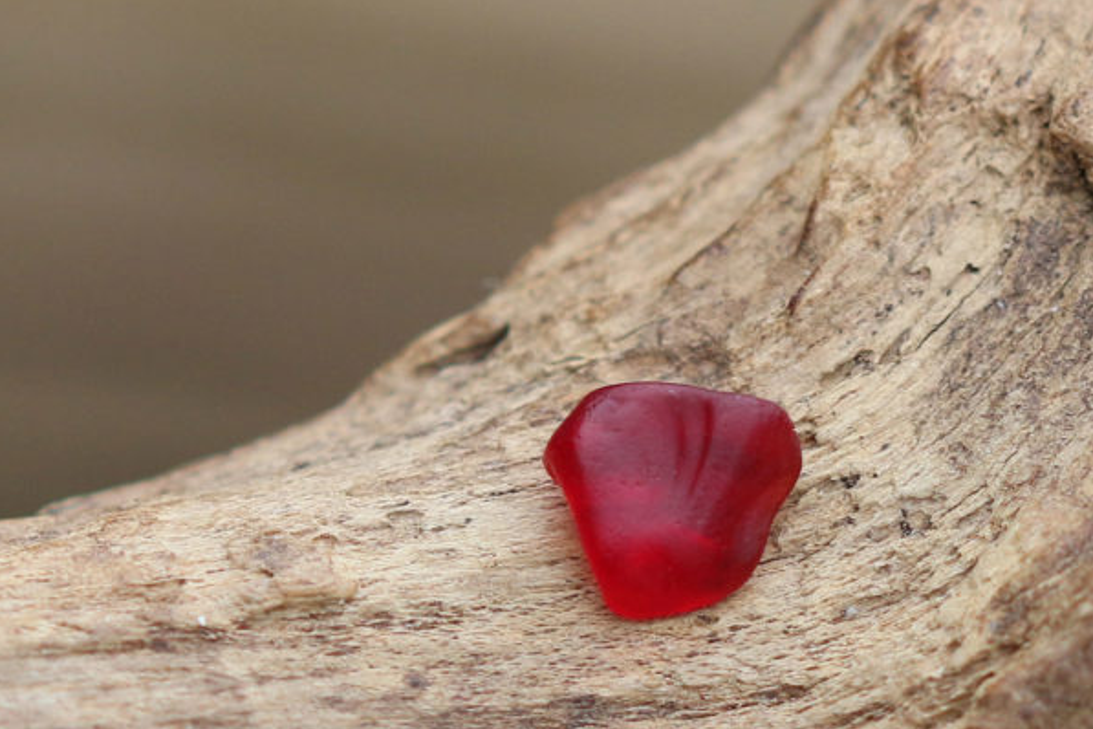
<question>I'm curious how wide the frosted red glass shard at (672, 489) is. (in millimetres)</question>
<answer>roughly 14 mm</answer>
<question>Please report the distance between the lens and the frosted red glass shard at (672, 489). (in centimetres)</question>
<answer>roughly 10.4 cm</answer>
